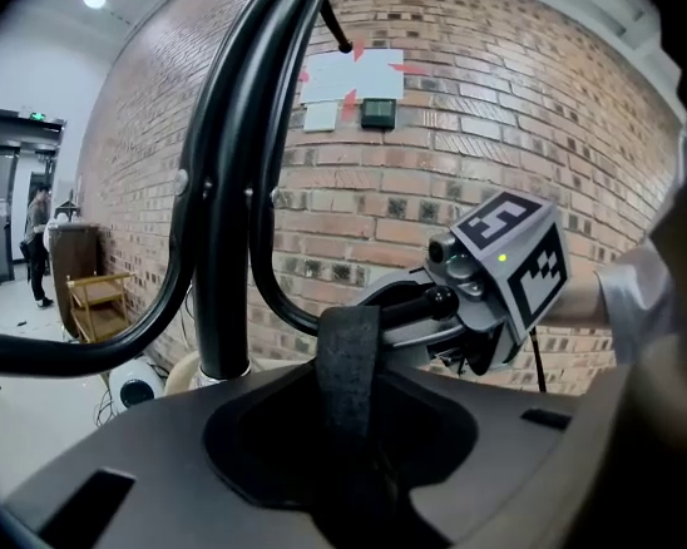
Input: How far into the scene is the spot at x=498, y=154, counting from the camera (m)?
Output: 0.346 m
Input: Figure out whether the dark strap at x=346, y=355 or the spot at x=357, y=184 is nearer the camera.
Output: The dark strap at x=346, y=355
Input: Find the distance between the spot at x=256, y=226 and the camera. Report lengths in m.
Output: 0.091 m
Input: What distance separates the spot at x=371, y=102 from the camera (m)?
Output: 0.378 m
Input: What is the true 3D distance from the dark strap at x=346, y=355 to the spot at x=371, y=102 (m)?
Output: 0.565 m
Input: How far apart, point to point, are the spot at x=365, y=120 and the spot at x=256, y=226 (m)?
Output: 0.476 m
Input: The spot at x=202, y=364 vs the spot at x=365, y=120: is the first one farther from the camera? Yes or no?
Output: No
